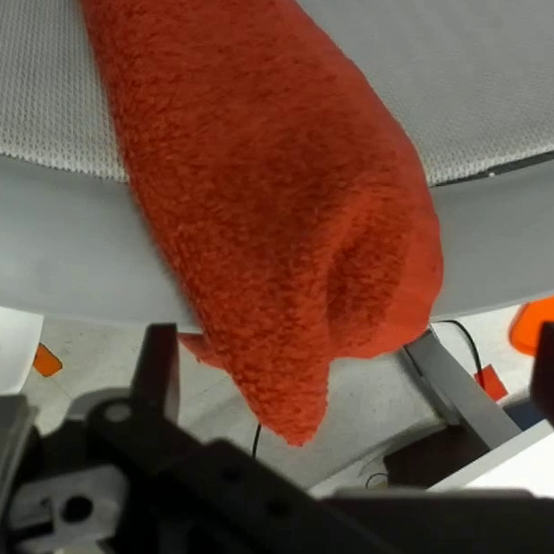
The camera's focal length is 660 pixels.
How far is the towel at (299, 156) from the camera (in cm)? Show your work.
Real size ≈ 9.1 cm
Endpoints: (143, 215), (396, 121)
Apparent size = √((396 − 143)² + (215 − 121)²) = 270 px
Distance = focal length × real size ÷ apparent size = 660 × 9.1 ÷ 270 = 22.2 cm
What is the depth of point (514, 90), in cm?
26.2
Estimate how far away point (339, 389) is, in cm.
136.2
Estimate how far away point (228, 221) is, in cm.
20.3
